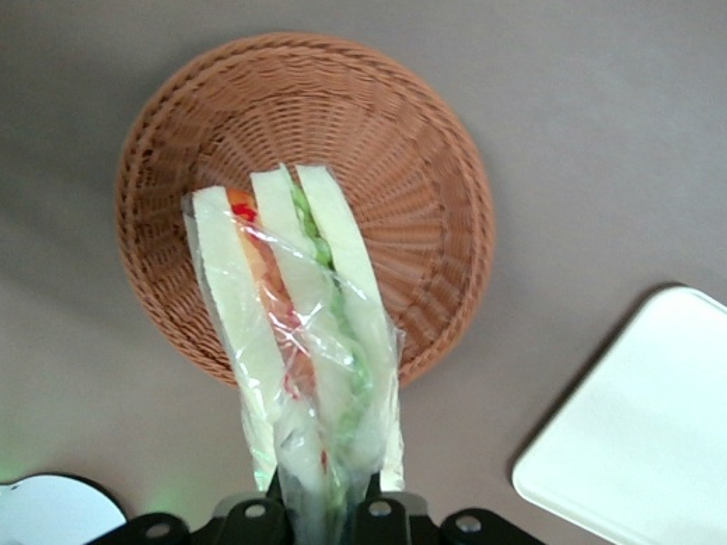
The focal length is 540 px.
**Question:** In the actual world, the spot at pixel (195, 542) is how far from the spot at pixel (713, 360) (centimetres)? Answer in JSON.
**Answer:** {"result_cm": 50.7}

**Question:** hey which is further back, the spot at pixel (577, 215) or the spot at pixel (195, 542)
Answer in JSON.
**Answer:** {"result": "spot at pixel (577, 215)"}

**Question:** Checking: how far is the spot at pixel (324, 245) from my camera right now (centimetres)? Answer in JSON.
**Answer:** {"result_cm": 15.5}

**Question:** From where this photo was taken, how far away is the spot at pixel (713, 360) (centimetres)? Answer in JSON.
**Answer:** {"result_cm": 47.3}

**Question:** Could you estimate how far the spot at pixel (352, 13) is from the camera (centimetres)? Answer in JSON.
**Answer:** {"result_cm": 41.5}

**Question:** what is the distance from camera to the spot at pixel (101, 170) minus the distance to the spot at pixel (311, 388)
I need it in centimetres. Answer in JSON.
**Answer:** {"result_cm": 34.4}

